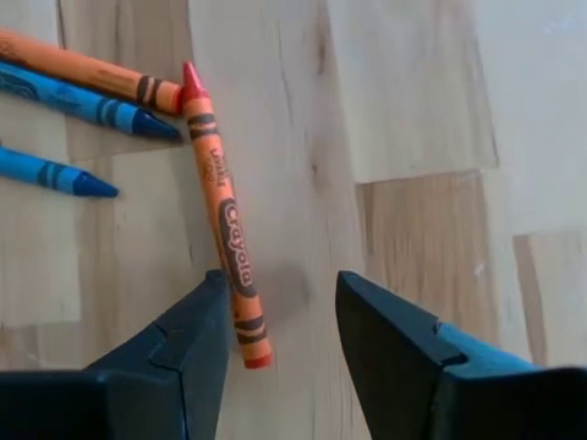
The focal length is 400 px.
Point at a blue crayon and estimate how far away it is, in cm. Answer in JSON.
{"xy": [103, 110], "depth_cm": 12.0}
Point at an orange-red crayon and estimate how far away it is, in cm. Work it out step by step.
Position in the image: (198, 108)
Edges: (187, 62), (260, 367)
Apparent size = sqrt((260 - 187)^2 + (367 - 62)^2) = 314 px
True size: about 9.3 cm
Distance = focal length * true size / apparent size = 400 * 9.3 / 314 = 11.8 cm
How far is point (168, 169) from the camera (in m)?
0.12
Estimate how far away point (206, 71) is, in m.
0.13
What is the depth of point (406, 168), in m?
0.12
